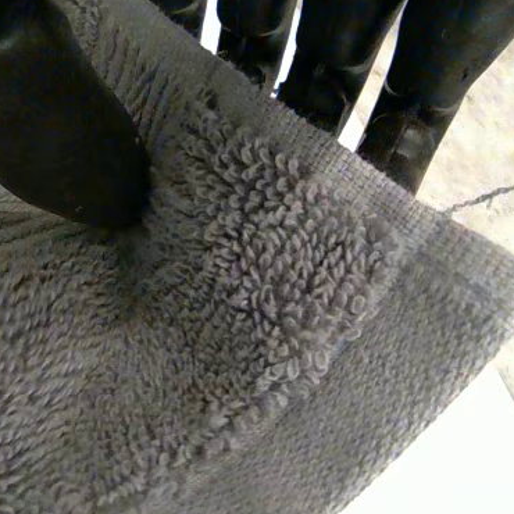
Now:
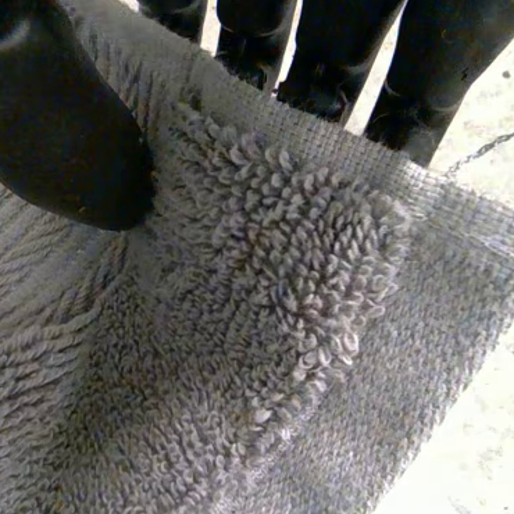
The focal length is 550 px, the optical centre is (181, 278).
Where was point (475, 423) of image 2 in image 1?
out of view
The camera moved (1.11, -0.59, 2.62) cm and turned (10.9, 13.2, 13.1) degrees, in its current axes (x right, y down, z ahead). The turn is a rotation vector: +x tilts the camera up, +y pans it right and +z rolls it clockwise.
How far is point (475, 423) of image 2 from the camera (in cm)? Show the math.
Same point in image 1: out of view, so can't triangulate
Estimated depth ≈ 47.2 cm
